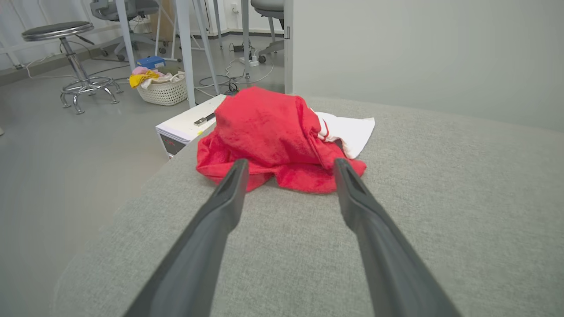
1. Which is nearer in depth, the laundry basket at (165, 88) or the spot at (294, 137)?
The spot at (294, 137), by the look of it.
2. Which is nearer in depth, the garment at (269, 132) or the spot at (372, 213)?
The spot at (372, 213), by the look of it.
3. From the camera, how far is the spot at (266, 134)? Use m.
Approximately 0.235 meters.
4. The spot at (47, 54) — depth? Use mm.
Close to 2030 millimeters.
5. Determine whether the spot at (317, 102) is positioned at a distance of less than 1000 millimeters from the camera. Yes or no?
yes
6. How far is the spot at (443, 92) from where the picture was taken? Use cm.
Around 58.5 centimeters.
